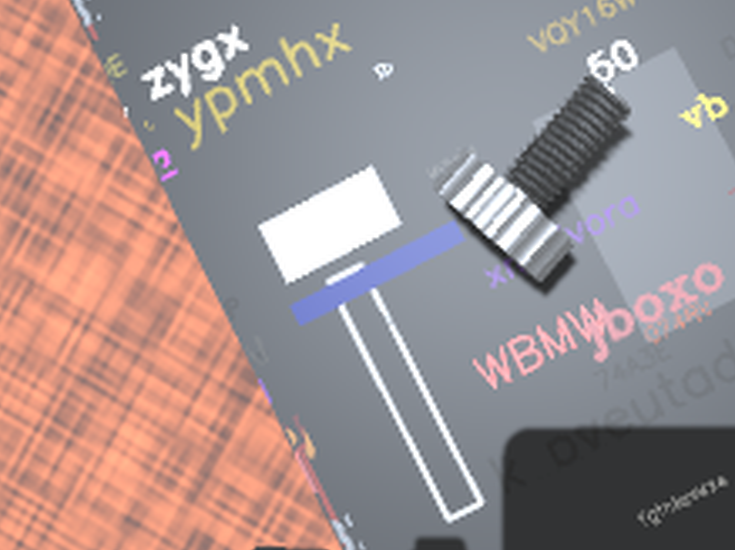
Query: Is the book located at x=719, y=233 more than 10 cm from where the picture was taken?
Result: Yes.
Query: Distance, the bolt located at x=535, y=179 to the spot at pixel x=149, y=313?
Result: Around 10.7 cm.
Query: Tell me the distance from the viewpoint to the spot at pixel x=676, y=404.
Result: Around 22.4 cm.
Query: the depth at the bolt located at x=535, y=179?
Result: Around 21.4 cm.
